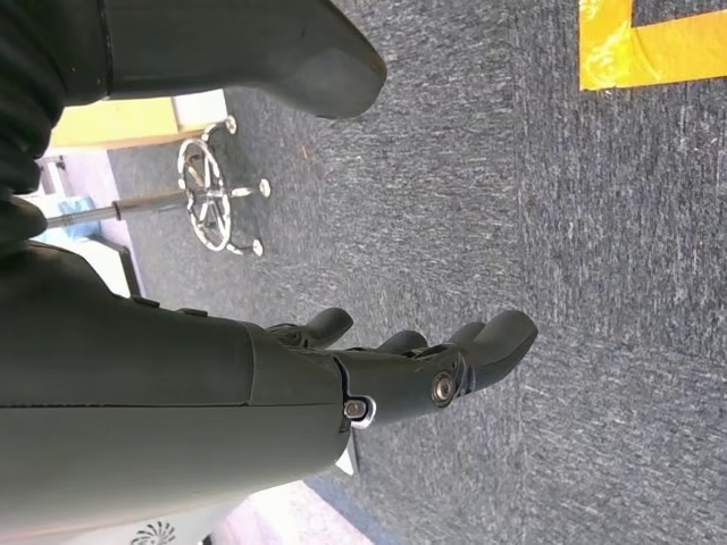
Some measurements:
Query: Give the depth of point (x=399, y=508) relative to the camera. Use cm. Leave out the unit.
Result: 122.3
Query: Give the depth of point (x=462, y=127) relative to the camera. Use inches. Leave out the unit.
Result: 29.7
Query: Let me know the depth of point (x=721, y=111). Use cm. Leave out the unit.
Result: 48.4
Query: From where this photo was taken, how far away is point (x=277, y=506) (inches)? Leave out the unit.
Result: 75.4
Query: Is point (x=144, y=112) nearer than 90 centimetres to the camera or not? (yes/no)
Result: no
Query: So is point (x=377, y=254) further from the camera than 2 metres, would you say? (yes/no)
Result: no
